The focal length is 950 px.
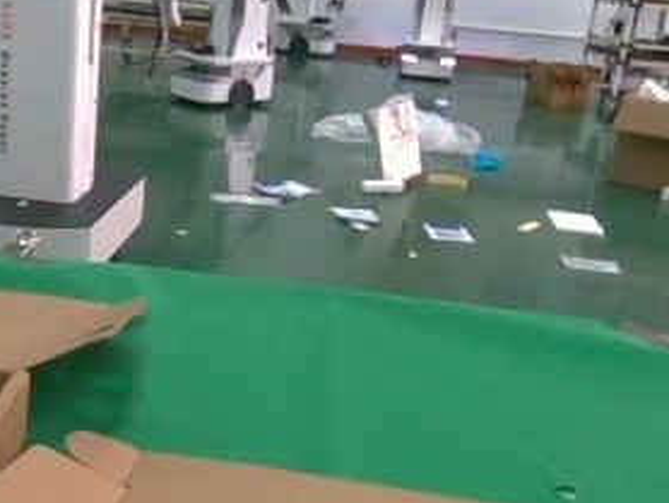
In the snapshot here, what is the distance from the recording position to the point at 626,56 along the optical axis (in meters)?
6.405

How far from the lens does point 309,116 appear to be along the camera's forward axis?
18.364 feet

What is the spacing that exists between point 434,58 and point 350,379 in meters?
6.667

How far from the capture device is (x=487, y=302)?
313.8cm

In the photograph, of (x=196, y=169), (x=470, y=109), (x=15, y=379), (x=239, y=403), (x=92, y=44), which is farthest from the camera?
(x=470, y=109)

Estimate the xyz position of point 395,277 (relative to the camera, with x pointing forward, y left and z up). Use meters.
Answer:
(3.232, -0.195, -0.090)

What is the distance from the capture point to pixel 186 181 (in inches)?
157.77

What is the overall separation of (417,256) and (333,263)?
1.162 ft

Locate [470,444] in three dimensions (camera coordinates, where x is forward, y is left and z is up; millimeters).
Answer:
(570, -78, -113)

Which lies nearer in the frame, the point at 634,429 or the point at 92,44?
the point at 634,429

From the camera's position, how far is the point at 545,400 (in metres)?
0.637

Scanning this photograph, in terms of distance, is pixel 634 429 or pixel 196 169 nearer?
pixel 634 429

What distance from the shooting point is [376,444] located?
0.554 meters

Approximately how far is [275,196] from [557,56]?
3822mm

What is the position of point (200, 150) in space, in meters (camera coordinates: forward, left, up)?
(4.579, 0.654, 0.491)

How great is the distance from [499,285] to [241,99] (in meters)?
2.713

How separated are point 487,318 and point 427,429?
0.638 ft

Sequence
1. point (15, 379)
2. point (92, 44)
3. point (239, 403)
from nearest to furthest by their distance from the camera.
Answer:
point (15, 379), point (239, 403), point (92, 44)

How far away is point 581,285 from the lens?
11.147 ft

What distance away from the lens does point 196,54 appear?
5.425m

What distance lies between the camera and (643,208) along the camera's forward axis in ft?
14.578

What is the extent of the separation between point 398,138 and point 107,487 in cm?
412.6

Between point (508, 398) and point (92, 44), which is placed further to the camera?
point (92, 44)
